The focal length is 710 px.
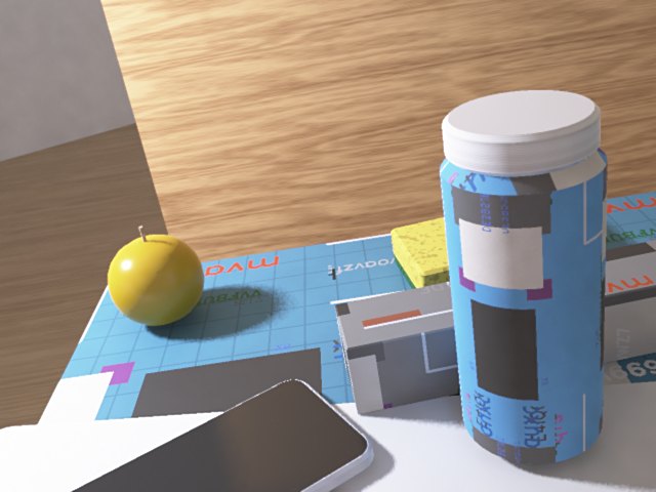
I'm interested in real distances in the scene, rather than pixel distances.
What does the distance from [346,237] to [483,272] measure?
504mm

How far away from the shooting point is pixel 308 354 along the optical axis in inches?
15.90

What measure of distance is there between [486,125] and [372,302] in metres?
0.139

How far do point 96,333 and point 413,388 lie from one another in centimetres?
22.5

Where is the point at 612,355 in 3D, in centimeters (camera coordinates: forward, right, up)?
(35.2, 14.1, -5.4)

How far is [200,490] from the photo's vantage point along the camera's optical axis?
1.013ft

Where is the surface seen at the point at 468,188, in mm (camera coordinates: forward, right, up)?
(252, 50, 21)

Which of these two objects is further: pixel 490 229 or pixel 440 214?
pixel 440 214

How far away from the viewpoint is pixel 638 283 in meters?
0.341

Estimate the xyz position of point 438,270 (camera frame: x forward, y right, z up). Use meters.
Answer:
(0.417, 0.065, -0.014)

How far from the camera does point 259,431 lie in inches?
13.29

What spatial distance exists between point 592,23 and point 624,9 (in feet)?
0.101

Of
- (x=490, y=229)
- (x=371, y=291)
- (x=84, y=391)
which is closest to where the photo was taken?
(x=490, y=229)

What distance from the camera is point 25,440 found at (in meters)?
0.373

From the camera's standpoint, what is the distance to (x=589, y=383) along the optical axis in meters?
0.284

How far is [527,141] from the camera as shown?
235 mm

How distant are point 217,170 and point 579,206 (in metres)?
0.525

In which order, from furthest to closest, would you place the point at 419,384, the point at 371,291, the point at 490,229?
the point at 371,291, the point at 419,384, the point at 490,229

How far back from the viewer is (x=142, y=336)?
45.0 cm

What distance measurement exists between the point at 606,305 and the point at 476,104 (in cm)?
13.0

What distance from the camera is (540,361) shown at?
0.271 m

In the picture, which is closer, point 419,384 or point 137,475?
point 137,475
